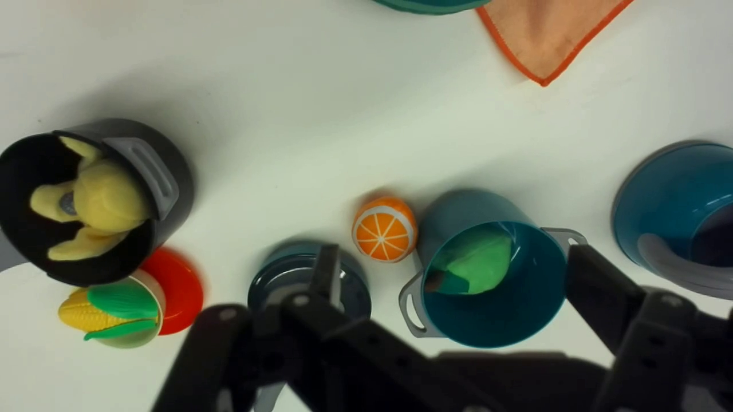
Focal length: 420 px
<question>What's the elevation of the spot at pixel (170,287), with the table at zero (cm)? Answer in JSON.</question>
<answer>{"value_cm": 1.5}</answer>
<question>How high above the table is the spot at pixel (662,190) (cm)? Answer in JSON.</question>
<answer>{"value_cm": 3.3}</answer>
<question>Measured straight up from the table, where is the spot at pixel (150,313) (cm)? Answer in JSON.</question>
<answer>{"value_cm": 4.4}</answer>
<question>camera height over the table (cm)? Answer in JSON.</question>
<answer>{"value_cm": 35.6}</answer>
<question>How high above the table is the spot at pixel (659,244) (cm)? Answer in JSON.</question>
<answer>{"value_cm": 5.2}</answer>
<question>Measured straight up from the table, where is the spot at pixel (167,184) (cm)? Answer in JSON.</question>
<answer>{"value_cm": 8.0}</answer>
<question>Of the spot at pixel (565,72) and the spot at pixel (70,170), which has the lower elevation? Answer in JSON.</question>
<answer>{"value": "spot at pixel (565,72)"}</answer>
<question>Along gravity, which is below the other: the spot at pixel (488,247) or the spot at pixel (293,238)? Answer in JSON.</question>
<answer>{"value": "spot at pixel (293,238)"}</answer>
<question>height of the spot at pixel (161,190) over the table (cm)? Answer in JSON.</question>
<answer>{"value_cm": 7.9}</answer>
